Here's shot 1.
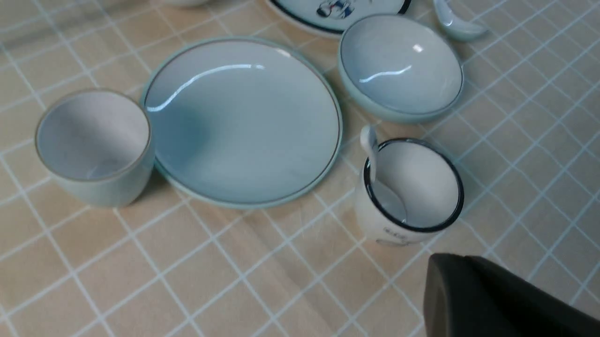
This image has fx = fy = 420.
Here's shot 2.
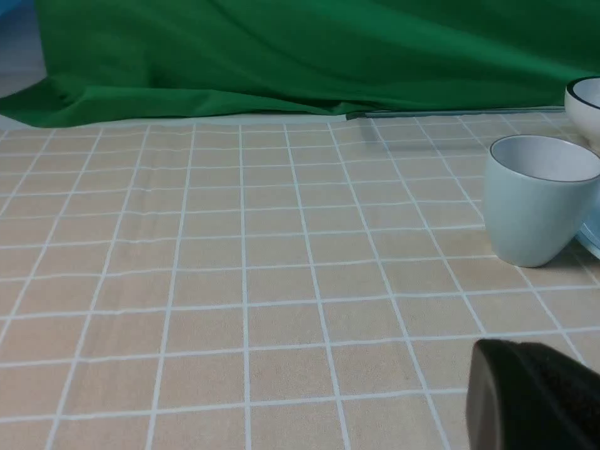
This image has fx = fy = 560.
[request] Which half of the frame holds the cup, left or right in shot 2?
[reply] right
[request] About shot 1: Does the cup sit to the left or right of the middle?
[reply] left
